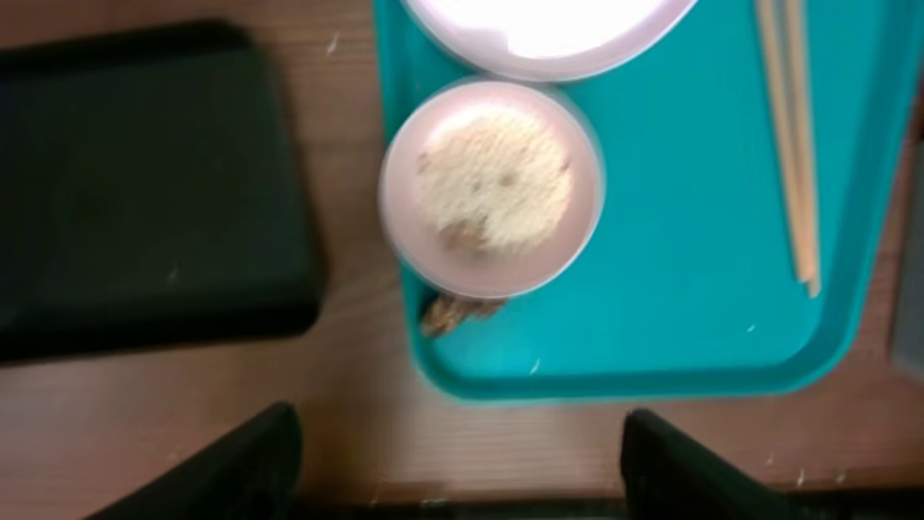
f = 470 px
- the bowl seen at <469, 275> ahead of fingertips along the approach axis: 18.3cm
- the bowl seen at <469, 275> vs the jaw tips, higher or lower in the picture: higher
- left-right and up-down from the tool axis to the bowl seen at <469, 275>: right: 0.5cm / down: 6.1cm
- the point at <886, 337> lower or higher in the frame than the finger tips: higher
